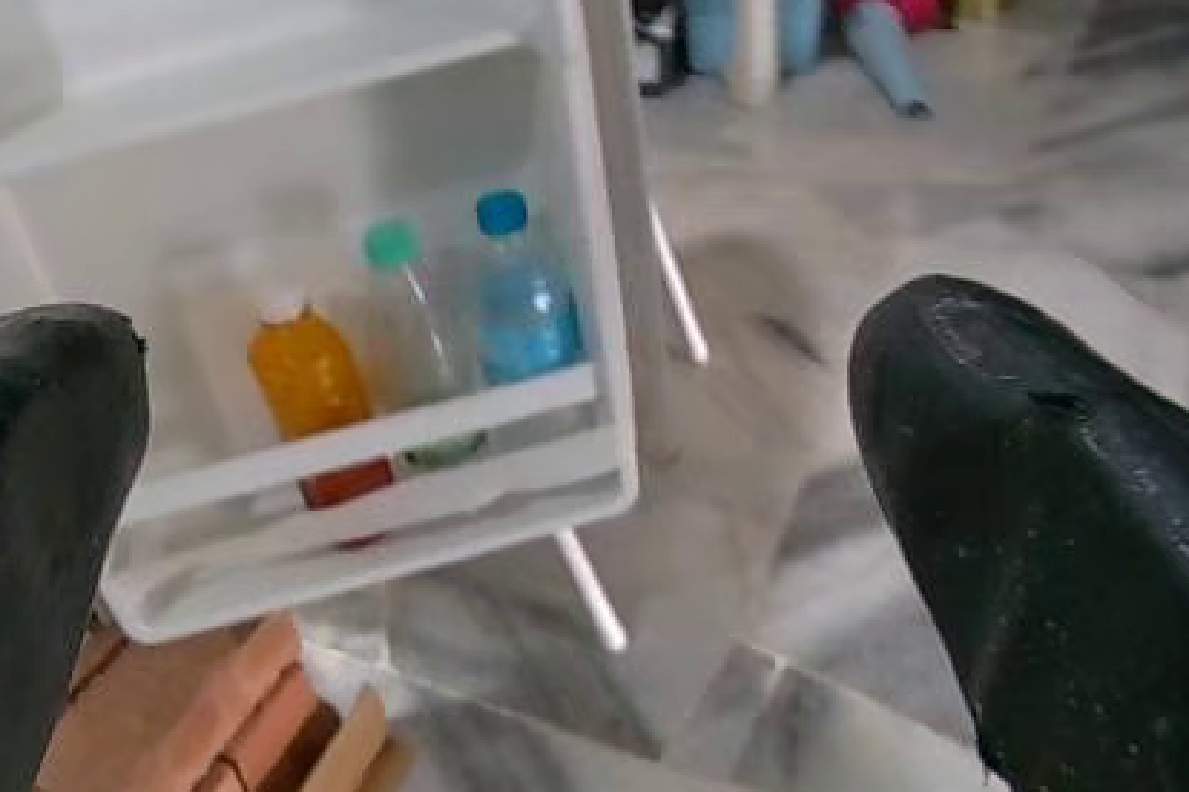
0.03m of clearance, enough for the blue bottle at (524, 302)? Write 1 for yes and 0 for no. 0
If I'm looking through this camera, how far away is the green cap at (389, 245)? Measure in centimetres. 67.0cm.
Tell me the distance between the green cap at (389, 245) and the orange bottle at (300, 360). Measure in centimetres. 9.3cm.
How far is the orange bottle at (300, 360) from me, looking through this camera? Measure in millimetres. 704mm.
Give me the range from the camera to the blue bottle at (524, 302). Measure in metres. 0.691m.
